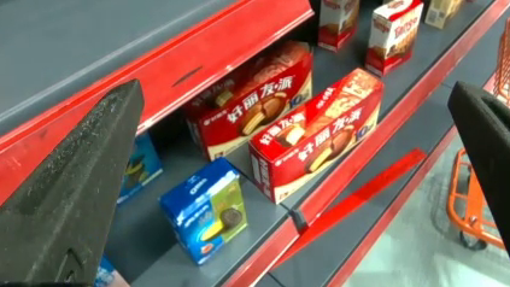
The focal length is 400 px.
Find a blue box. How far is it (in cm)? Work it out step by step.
Pixel: (201, 206)
Opposite edges: (176, 233), (241, 188)
Span in the image = sqrt((241 - 176)^2 + (233 - 188)^2) = 79 px
Real span: about 10.0 cm
Distance from the camera = focal length * real span / span in the image = 400 * 10.0 / 79 = 50.6 cm
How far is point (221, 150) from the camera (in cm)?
67.6
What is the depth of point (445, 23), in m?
0.897
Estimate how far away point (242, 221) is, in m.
0.594
